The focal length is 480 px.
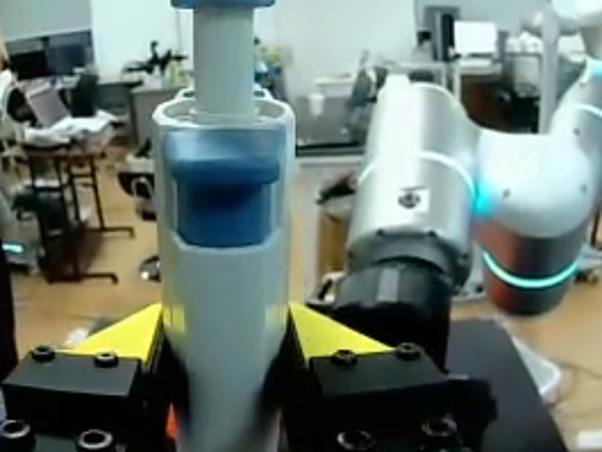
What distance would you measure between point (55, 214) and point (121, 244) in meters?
0.439

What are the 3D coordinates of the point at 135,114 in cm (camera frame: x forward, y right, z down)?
(375.4, -137.0, -90.5)

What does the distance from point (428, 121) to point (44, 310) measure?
2.221 m

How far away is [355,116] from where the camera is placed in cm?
219.3

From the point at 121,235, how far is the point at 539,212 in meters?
2.871

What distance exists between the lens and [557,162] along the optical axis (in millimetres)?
367

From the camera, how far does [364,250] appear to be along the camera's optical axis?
33.6cm

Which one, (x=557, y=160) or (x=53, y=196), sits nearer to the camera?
(x=557, y=160)

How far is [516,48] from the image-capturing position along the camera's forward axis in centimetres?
378.2

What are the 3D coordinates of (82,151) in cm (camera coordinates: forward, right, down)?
(205.2, -100.4, -32.5)

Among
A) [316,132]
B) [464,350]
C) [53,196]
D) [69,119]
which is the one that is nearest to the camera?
[464,350]

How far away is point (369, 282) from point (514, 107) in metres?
3.925

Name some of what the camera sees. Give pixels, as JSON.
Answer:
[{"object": "pipette", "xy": [226, 244]}]

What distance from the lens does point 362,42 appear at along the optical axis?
494.7 cm

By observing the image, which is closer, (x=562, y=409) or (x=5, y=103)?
(x=562, y=409)

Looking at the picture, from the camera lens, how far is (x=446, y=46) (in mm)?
4778

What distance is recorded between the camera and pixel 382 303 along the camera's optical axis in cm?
24.2

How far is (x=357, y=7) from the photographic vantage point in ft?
15.735
